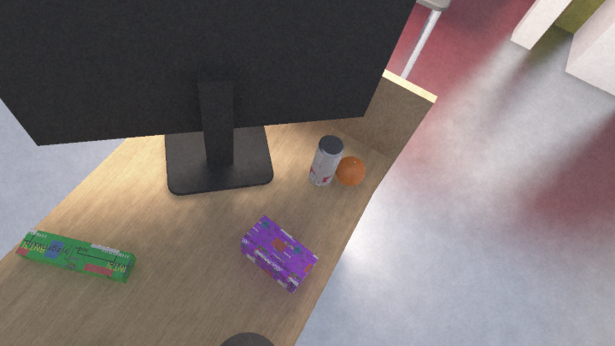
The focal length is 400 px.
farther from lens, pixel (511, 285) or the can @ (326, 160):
pixel (511, 285)
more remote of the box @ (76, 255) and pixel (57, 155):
pixel (57, 155)
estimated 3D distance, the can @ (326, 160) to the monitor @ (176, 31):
0.4 metres
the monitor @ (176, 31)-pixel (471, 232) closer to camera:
the monitor @ (176, 31)
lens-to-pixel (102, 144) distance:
1.5 metres
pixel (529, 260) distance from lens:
1.6 metres
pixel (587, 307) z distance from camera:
1.5 metres
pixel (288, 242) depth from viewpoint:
0.7 metres
